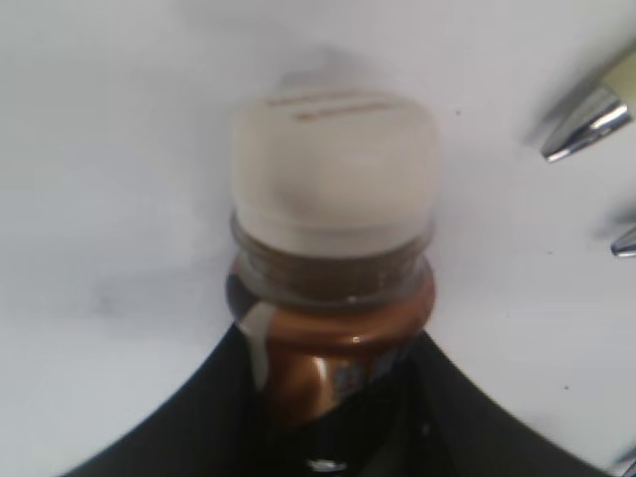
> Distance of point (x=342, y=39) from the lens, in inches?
3.7 in
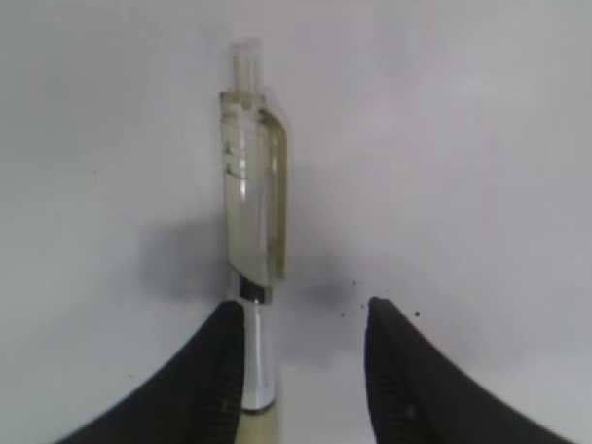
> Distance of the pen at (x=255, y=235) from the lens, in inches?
4.7 in
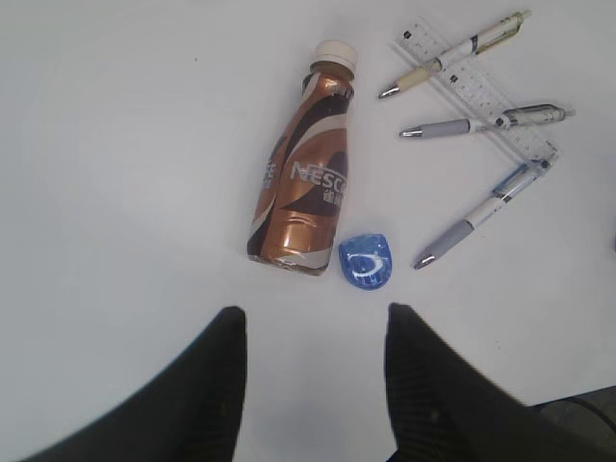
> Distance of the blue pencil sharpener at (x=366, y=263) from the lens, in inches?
13.7 in
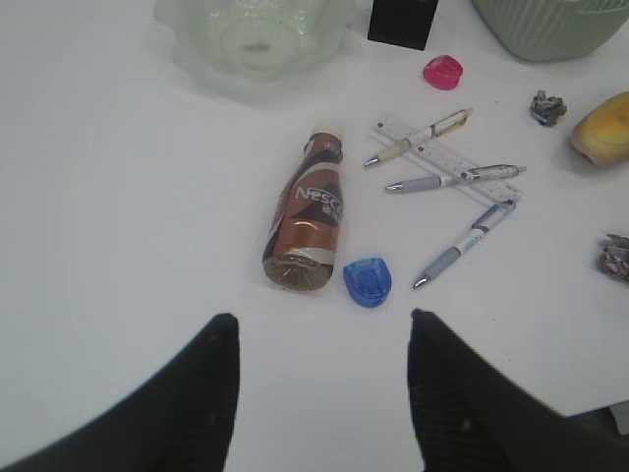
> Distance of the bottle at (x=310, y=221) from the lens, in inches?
15.1 in
